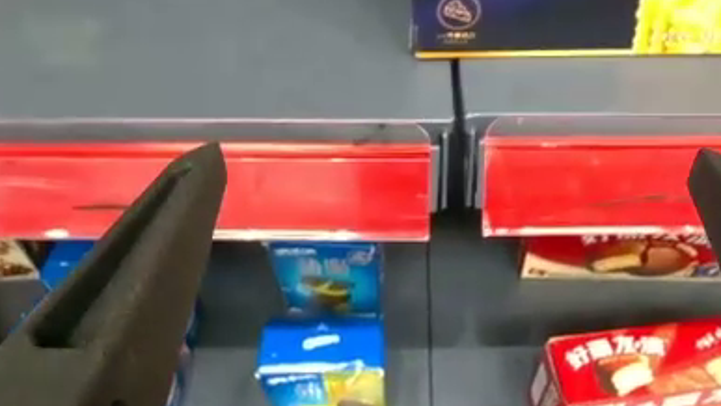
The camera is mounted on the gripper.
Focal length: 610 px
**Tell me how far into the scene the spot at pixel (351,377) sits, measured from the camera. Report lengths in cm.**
48.1 centimetres

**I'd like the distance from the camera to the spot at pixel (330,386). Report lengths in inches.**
19.4 inches

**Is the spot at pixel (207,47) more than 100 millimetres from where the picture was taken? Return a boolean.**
true

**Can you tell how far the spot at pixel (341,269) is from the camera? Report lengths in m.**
0.539 metres

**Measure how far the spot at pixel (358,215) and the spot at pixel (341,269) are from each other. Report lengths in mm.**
304 millimetres

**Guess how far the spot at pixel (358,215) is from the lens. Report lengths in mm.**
241 millimetres

